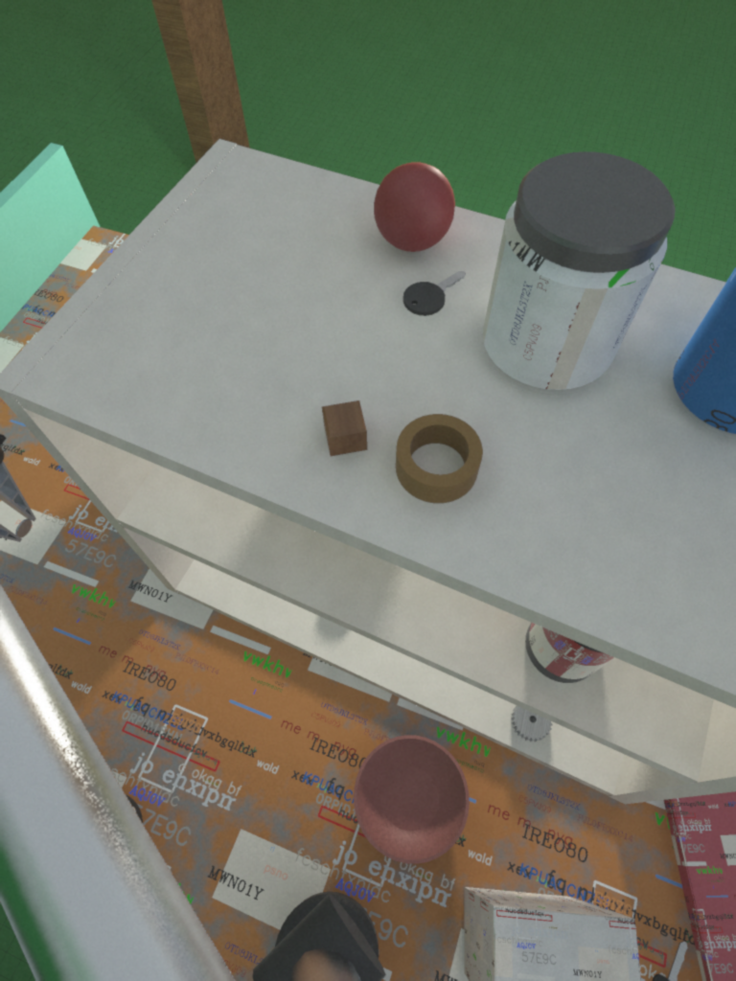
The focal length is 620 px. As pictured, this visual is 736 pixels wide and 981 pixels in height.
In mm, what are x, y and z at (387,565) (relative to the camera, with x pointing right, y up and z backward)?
(16, -62, -518)

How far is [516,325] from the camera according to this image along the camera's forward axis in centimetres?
34.6

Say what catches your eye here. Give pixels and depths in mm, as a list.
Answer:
- cube (345, 427): 344 mm
- ball (414, 207): 397 mm

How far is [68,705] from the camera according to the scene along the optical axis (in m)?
0.273

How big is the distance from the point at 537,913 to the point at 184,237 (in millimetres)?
533

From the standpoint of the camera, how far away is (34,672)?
0.891ft

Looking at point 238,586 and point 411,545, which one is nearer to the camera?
point 411,545

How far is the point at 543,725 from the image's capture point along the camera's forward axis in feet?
2.005

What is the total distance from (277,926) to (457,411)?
19.53 inches

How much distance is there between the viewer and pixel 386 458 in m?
0.359

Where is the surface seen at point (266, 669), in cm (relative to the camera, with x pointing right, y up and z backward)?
(-10.9, -19.2, -67.1)

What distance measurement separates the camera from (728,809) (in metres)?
0.583

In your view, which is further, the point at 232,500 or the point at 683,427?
the point at 232,500

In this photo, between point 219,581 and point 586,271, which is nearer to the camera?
point 586,271

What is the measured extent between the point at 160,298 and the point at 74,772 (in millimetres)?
301

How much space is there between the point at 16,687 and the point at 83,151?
103.78 inches

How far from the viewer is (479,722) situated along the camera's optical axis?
24.64 inches

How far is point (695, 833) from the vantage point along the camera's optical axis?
0.574 m
